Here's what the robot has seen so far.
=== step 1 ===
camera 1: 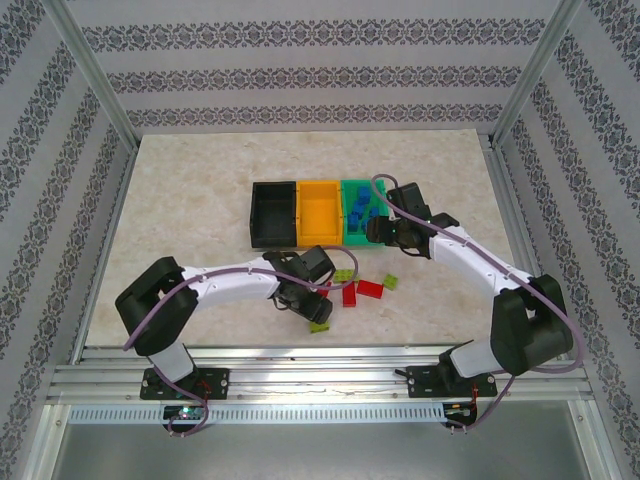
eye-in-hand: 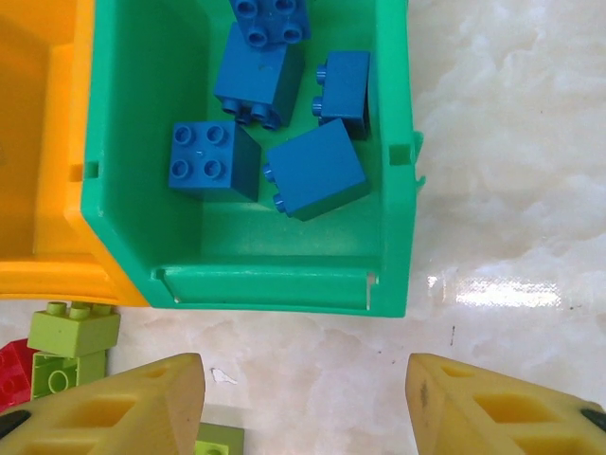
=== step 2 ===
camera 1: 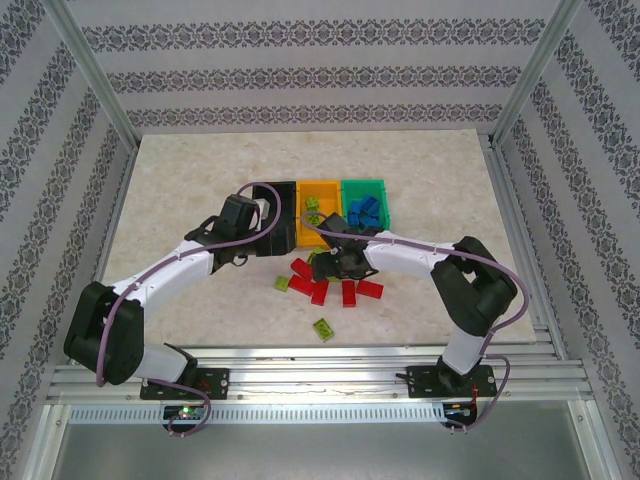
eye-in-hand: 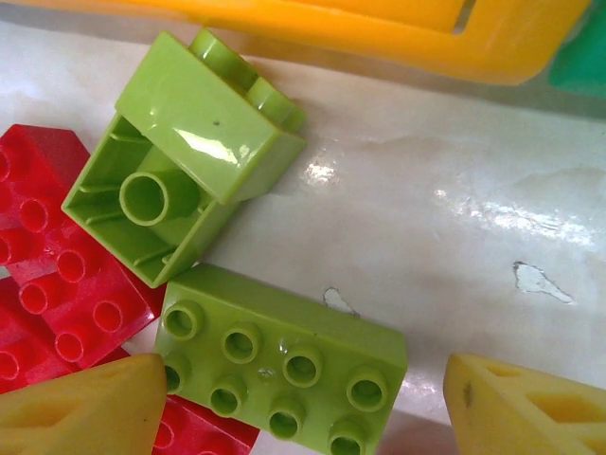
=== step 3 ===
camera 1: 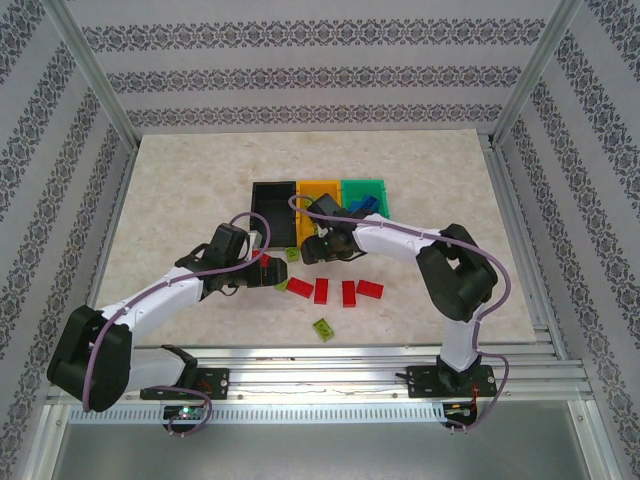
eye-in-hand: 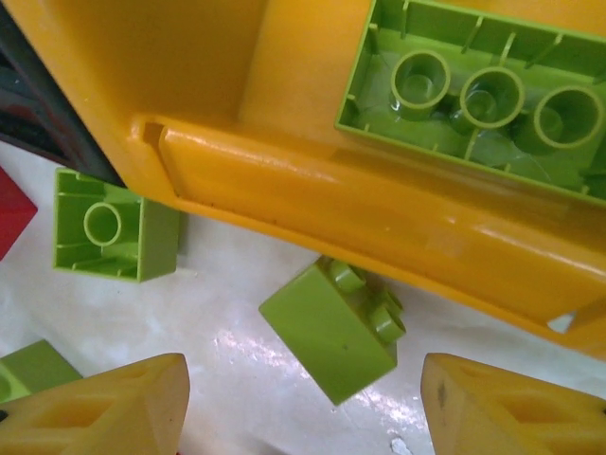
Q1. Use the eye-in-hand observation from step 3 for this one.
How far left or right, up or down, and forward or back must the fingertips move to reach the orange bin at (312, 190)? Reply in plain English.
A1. Should be 0.001 m to the right, 0.048 m up and 0.001 m forward.

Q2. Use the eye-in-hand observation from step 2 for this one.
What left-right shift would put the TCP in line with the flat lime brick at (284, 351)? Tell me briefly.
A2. Something like 0.005 m to the left.

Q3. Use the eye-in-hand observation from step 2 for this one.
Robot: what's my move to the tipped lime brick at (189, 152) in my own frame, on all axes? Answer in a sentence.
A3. Move the gripper 0.024 m to the left, 0.054 m up and 0.006 m forward.

